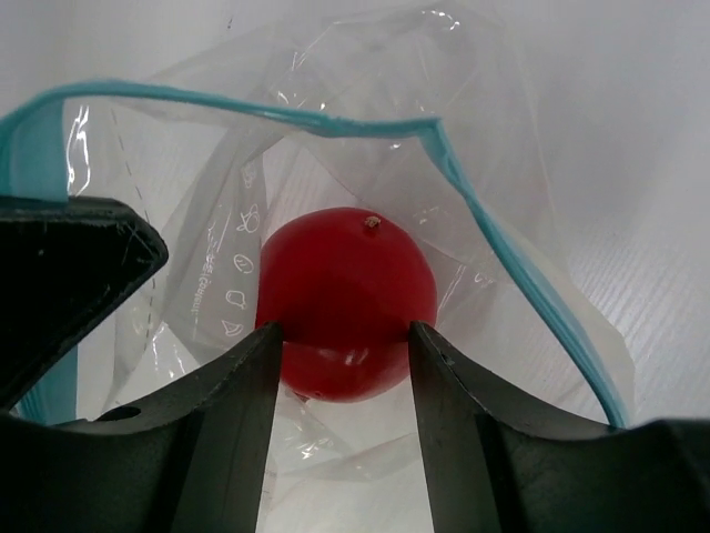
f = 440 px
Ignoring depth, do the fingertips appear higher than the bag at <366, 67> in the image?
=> no
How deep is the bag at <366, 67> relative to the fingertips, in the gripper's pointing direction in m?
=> 0.121 m
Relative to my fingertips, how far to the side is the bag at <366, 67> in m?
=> right: 0.010 m
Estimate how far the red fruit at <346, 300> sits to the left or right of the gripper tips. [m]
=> right: 0.001 m
